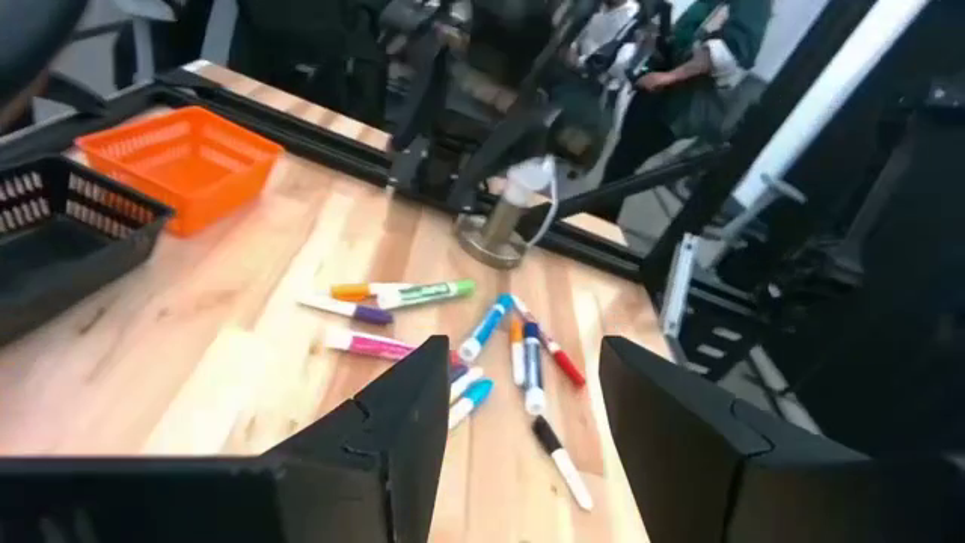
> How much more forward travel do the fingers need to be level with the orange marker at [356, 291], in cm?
35.2 cm
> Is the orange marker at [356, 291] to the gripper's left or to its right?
left
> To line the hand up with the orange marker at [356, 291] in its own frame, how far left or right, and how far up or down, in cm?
left by 13.9 cm, then down by 12.4 cm
